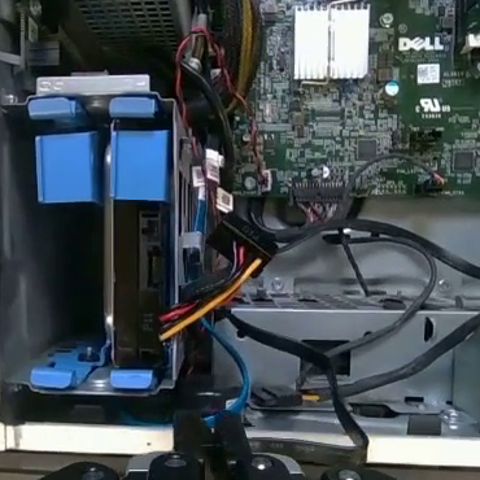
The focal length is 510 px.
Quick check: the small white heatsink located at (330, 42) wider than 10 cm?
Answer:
no
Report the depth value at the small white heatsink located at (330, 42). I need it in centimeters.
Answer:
The small white heatsink located at (330, 42) sits about 31.1 cm away.
